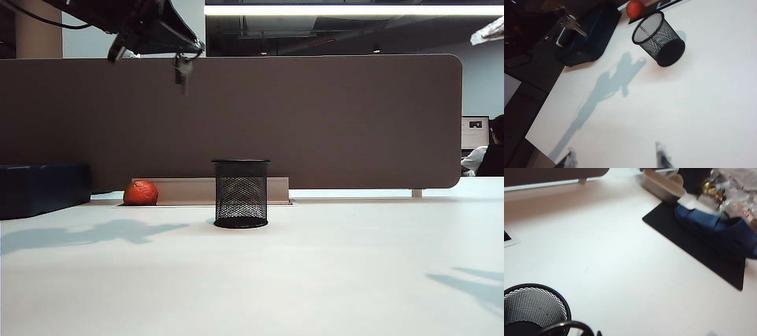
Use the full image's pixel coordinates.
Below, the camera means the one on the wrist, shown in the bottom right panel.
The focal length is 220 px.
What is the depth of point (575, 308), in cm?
39.0
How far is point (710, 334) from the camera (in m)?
0.476
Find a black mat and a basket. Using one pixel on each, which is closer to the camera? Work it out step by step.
Black mat: at (695, 249), depth ~ 70.0 cm
Basket: at (528, 321), depth ~ 33.5 cm
Compare the depths: 33.5 < 70.0
Closer to the camera: basket
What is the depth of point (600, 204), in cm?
66.2
